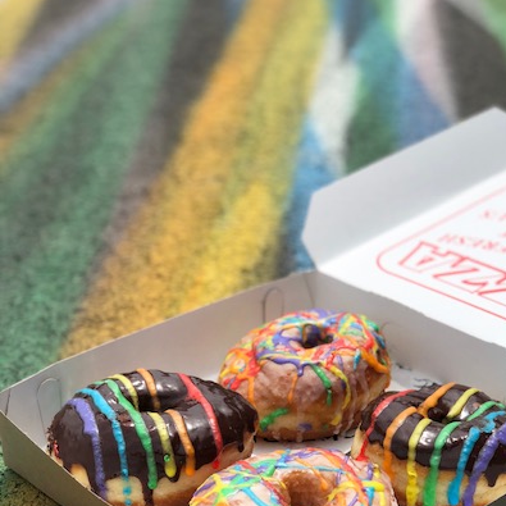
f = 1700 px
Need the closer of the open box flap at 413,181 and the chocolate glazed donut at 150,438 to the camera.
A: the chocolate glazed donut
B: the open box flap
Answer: A
